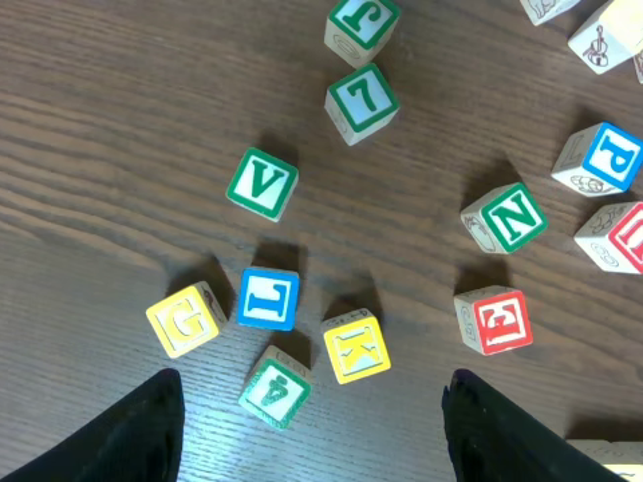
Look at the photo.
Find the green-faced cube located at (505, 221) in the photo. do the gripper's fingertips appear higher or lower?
The gripper's fingertips are lower in the photo.
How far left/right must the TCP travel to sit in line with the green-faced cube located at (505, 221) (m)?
For the fingers to line up with the green-faced cube located at (505, 221), the hand should shift 0.107 meters right.
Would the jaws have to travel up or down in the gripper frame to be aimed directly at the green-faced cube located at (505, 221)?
To aim directly at the green-faced cube located at (505, 221), the end effector must shift, in its own frame, down.
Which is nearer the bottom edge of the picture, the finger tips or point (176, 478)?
Point (176, 478) is closer to the bottom edge than the finger tips.
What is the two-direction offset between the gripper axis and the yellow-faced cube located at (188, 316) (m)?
To line the gripper up with the yellow-faced cube located at (188, 316) in its own frame, it should move 0.065 meters left and 0.066 meters down.
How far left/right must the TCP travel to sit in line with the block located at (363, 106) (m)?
For the fingers to line up with the block located at (363, 106), the hand should shift 0.029 meters right.
